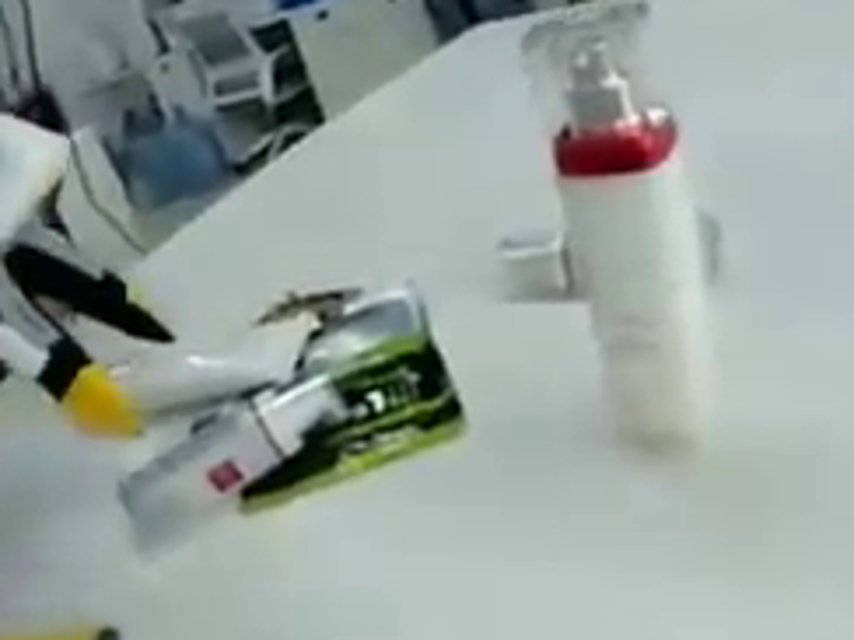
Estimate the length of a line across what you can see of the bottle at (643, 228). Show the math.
Real span ~ 4.4 cm
Edge pixels: (569, 242), (697, 219)
Apparent span = sqrt((697 - 569)**2 + (242 - 219)**2) = 130 px
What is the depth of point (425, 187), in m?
0.607
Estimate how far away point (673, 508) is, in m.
0.257
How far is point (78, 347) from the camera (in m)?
0.353
